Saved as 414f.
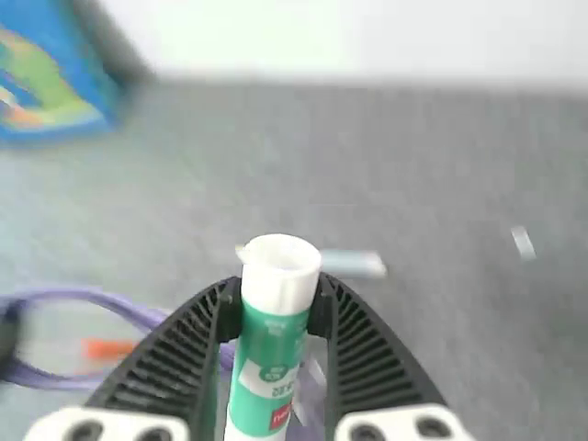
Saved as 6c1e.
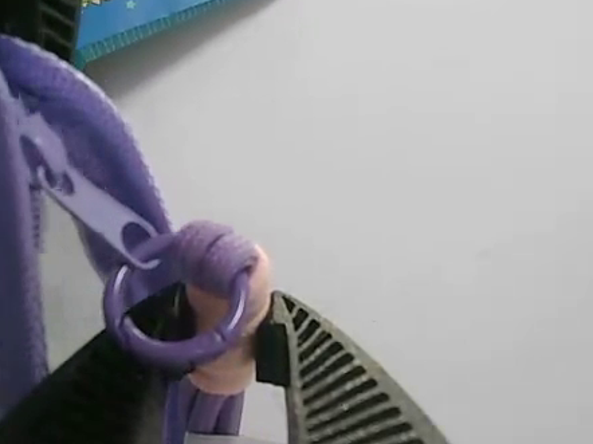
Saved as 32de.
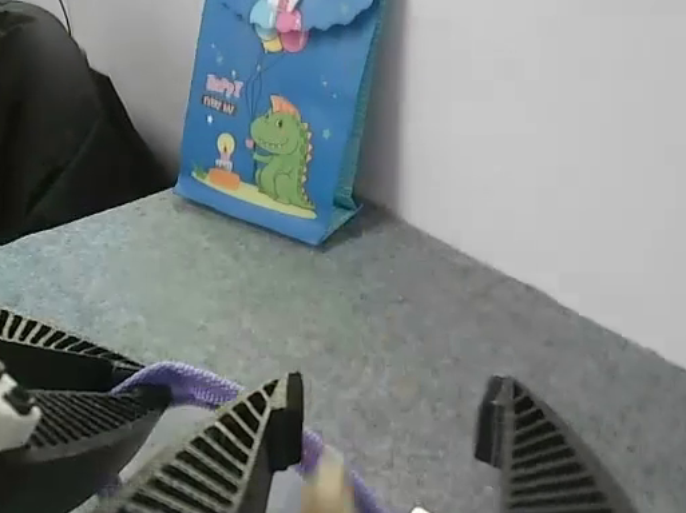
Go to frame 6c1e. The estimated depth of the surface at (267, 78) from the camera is 23 in.
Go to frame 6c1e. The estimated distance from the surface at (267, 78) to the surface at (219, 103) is 2 in.
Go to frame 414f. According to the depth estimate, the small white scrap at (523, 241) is 15 in from the camera.
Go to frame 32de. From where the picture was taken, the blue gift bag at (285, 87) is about 24 in away.
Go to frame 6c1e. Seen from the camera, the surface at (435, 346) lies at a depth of 20 in.
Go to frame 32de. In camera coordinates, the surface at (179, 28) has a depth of 36 in.
